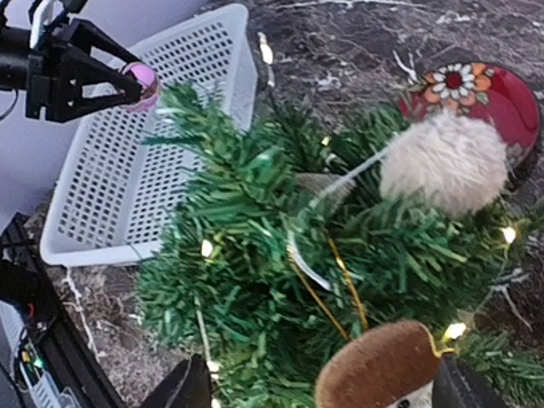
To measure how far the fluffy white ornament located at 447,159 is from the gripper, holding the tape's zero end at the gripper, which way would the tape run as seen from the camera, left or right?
Right
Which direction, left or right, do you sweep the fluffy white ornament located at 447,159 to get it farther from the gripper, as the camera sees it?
Right
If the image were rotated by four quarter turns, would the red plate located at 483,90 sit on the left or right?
Right
